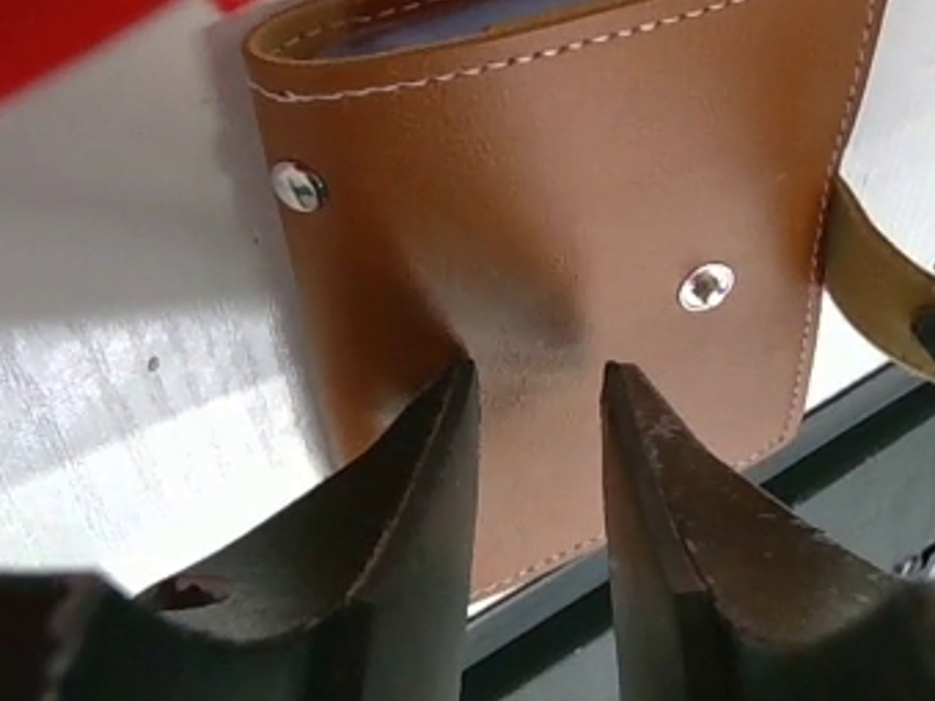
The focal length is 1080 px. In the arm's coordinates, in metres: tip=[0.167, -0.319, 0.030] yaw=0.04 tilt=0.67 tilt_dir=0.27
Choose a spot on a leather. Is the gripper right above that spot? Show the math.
Leather: pixel (532, 174)
Where the gripper would land: (528, 375)
Offset right in the picture ≈ 0.001 m
Offset up in the picture ≈ 0.036 m
Picture right, in the arm's axes = (cos(yaw), sin(yaw)) = (cos(0.04), sin(0.04)) = (0.999, 0.040)
Picture up, in the arm's axes = (-sin(yaw), cos(yaw)) = (-0.040, 0.999)
Move = offset right * picture right + offset up * picture up = 0.001 * (0.999, 0.040) + 0.036 * (-0.040, 0.999) = (0.000, 0.036) m
Goal = tip + move = (0.167, -0.319) + (0.000, 0.036) = (0.167, -0.283) m
Distance to move = sqrt(0.000^2 + 0.036^2) = 0.036 m
Lined up (within 0.02 m)? 0.036 >= 0.02, so no
